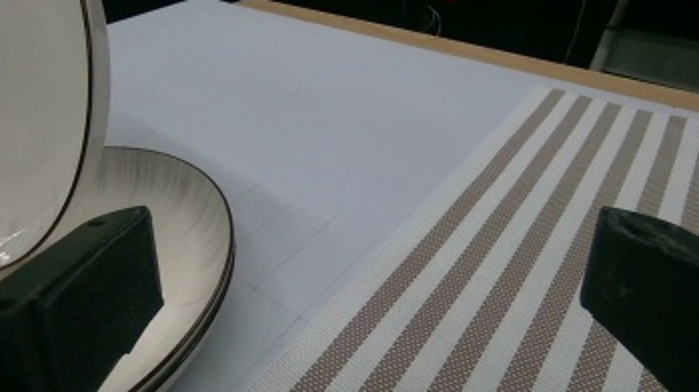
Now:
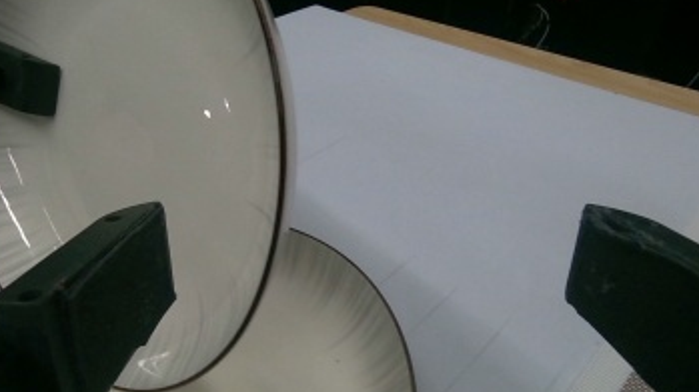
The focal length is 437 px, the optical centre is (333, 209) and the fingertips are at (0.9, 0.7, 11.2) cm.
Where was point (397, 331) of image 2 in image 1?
[227, 213]
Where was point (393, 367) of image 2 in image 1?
[219, 237]
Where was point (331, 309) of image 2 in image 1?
[183, 208]
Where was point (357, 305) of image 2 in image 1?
[200, 200]
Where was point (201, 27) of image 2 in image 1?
out of view
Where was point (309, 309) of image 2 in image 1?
[167, 210]
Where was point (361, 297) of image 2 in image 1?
[202, 193]
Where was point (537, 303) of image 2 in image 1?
[364, 203]
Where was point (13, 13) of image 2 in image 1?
out of view
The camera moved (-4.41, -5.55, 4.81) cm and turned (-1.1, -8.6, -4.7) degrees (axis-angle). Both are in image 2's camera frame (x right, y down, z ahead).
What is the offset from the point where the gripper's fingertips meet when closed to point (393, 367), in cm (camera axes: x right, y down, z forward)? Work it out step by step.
Same point in image 1: (219, 237)
Lens distortion: small
With the camera's turn undone = (219, 237) rotated by (1.1, 8.6, 4.7) degrees = (285, 221)
Parallax in y = 221 - 367 = -146 px
Pixels from centre = 221 - 209 = 12 px
Depth = (focal length * move down - pixels from centre * move ahead) / parallax = (437 * (-5.55) - 12 * 4.81) / (-146) = (-2425.35 - 57.72) / (-146) = -2483.07 / (-146) = 17.0 cm
Right of the camera = (x - centre x) * depth / focal length = (393 - 333) * 17.0 / 437 = 2.3 cm
Down from the camera = (y - centre y) * depth / focal length = (367 - 209) * 17.0 / 437 = 6.1 cm
From the fingertips = (right, down, depth) - fingertips = (2.3, 6.1, 17.0) - (0.9, 0.7, 11.2) = (1.4, 5.4, 5.8) cm
Would the fingertips close on that exact spot? no
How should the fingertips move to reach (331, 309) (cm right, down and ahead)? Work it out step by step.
Same point in image 1: (183, 208)
Lens distortion: small
With the camera's turn undone = (183, 208) rotated by (1.1, 8.6, 4.7) degrees = (254, 191)
Parallax in y = 191 - 309 = -118 px
Pixels from centre = 191 - 209 = -18 px
Depth = (focal length * move down - pixels from centre * move ahead) / parallax = (437 * (-5.55) - (-18) * 4.81) / (-118) = (-2425.35 - (-86.58)) / (-118) = -2338.77 / (-118) = 19.8 cm
Right of the camera = (x - centre x) * depth / focal length = (331 - 333) * 19.8 / 437 = -0.1 cm
Down from the camera = (y - centre y) * depth / focal length = (309 - 209) * 19.8 / 437 = 4.5 cm
From the fingertips = (right, down, depth) - fingertips = (-0.1, 4.5, 19.8) - (0.9, 0.7, 11.2) = (-1.0, 3.8, 8.6) cm
Would the fingertips close on that exact spot? no
